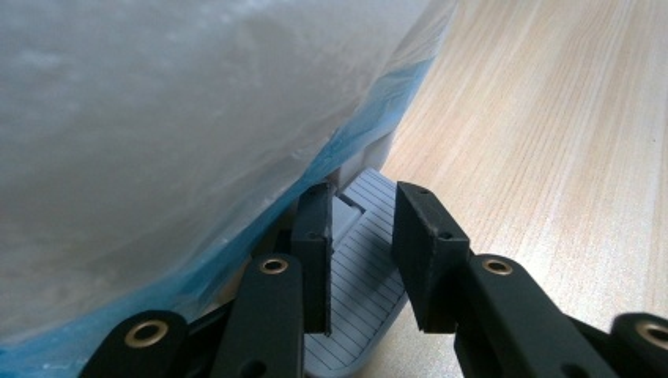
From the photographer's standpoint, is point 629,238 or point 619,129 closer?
point 629,238

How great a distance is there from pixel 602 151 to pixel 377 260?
130mm

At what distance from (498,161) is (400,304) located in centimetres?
9.3

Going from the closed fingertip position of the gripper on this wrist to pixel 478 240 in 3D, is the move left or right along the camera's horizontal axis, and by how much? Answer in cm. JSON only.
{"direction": "right", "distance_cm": 4.4}

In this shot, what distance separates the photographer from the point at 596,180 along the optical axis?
145mm

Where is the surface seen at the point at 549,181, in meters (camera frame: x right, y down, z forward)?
(0.091, -0.003, 0.145)

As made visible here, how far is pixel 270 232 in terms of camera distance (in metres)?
0.09

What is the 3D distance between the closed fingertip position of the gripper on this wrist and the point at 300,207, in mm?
31

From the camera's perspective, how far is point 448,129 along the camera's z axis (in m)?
0.16

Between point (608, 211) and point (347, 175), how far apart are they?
109 mm

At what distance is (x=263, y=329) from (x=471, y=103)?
6.36 inches

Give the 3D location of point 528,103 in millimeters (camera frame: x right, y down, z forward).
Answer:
(100, -44, 175)

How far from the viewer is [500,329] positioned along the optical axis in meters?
0.05

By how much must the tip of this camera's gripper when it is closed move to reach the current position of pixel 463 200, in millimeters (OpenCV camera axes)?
(43, -3, 24)

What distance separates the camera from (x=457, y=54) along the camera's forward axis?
20.0cm

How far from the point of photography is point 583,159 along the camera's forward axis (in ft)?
0.50

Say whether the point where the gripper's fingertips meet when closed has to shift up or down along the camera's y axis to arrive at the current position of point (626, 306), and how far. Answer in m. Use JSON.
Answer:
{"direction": "down", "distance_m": 0.032}

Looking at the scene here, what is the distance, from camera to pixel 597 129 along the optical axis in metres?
0.16

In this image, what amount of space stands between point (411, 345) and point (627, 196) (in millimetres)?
114

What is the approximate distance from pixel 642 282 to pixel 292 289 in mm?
129

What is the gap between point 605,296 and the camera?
11.5cm

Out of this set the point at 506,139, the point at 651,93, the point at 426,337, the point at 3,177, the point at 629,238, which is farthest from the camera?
the point at 651,93

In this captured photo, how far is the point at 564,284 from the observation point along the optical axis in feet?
0.39

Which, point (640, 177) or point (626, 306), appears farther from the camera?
point (640, 177)

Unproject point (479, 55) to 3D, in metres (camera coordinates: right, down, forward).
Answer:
(0.085, -0.078, 0.200)

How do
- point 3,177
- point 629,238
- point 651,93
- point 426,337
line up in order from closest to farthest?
point 3,177 < point 426,337 < point 629,238 < point 651,93
